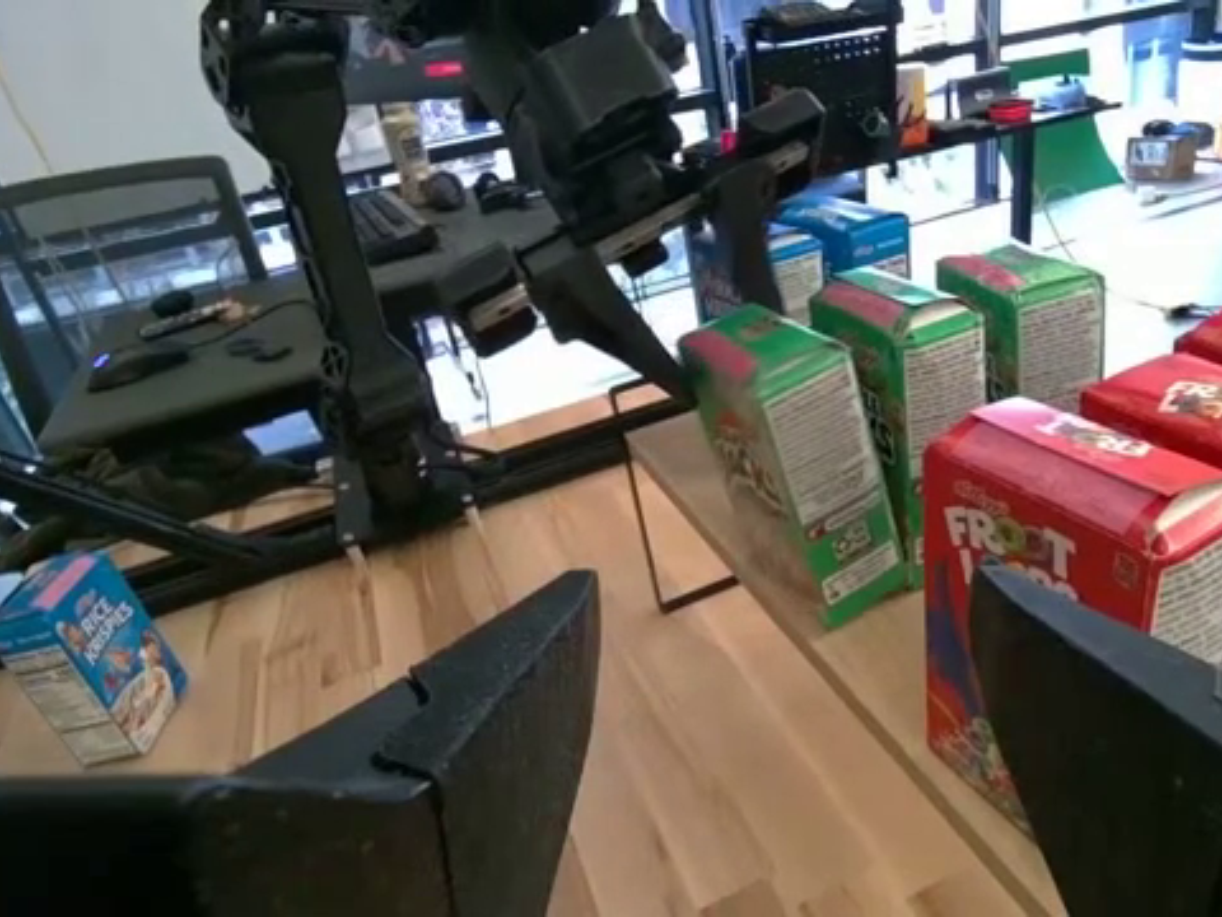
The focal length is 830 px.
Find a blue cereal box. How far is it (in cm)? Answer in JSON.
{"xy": [75, 638], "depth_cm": 51.6}
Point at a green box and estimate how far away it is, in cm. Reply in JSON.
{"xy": [907, 329], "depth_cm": 31.1}
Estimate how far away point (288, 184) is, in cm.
59.0
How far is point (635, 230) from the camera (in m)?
0.353
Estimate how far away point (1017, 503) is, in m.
0.211
